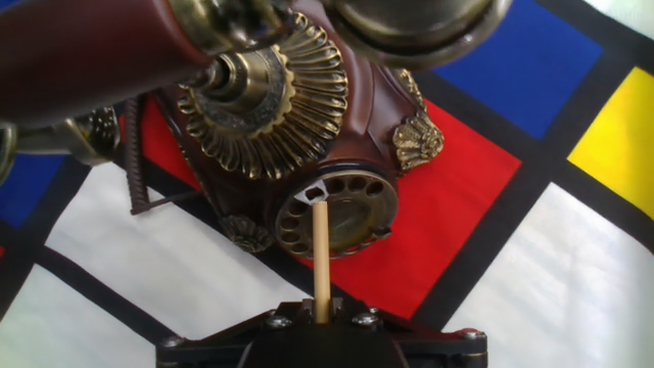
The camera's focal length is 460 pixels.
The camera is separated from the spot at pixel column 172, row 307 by 40 cm.
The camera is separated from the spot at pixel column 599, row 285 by 36 cm.
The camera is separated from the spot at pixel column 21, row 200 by 41 cm.
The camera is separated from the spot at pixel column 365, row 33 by 12 cm.
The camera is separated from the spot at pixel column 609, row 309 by 36 cm.
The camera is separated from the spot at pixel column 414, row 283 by 38 cm.
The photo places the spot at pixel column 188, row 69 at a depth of 12 cm.
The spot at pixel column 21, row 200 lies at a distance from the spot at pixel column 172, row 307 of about 16 cm.
